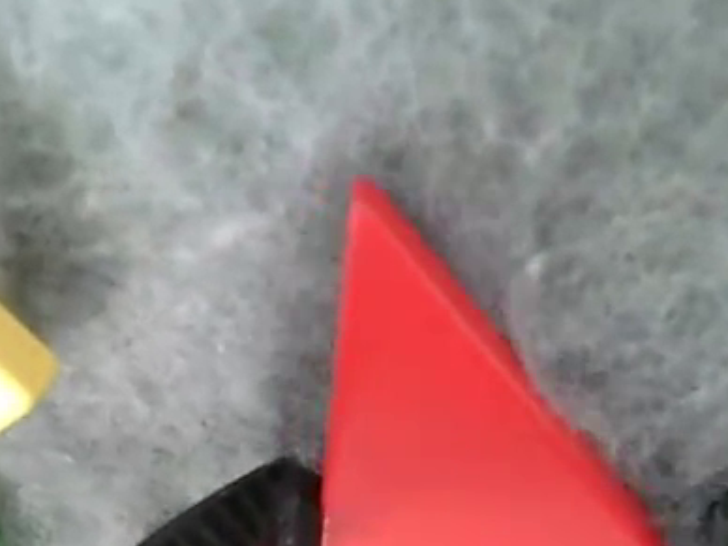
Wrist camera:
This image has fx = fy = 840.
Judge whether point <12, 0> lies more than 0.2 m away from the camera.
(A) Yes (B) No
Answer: (B) No
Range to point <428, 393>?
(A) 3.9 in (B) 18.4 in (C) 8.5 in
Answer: (A) 3.9 in
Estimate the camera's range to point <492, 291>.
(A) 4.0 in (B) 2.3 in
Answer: (A) 4.0 in
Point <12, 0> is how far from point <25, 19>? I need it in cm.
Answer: 0.2 cm
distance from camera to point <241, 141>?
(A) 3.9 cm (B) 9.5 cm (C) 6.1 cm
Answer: (B) 9.5 cm
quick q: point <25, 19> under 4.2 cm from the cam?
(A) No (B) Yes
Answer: (A) No
